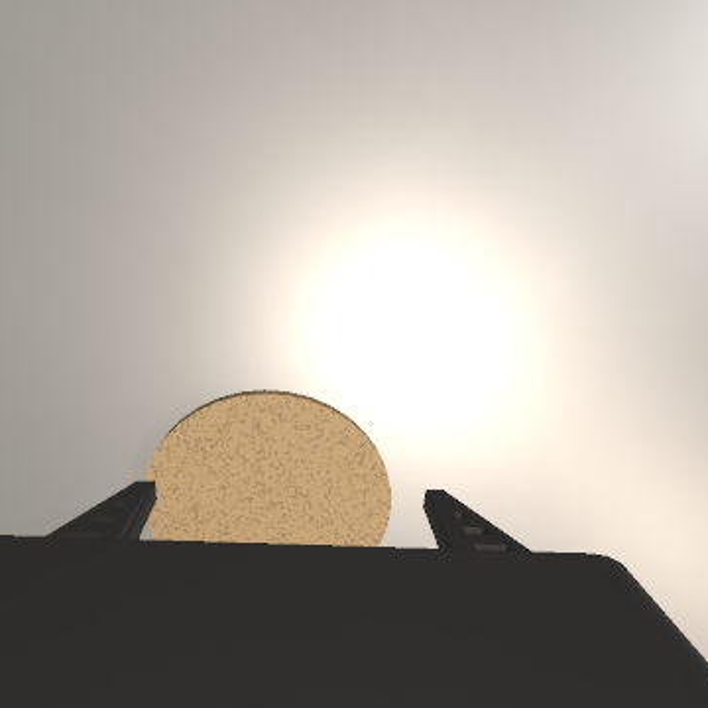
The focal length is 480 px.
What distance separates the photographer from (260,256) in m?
0.165

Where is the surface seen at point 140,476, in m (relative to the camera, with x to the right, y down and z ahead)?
(-0.088, 0.051, 0.184)

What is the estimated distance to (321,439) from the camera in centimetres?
18.4

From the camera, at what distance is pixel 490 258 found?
176 millimetres

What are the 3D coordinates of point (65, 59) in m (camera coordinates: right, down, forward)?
(-0.087, -0.087, 0.141)

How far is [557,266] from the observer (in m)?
0.179

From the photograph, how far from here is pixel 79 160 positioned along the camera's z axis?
0.149 meters

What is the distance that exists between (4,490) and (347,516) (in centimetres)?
14.2

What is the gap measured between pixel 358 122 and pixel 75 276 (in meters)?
0.107

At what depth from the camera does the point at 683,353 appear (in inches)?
7.69

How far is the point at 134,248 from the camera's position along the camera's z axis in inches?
6.26

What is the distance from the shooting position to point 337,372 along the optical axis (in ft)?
0.595

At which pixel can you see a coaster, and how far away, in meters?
[270,474], 0.186 meters

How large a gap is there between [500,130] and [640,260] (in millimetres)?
67
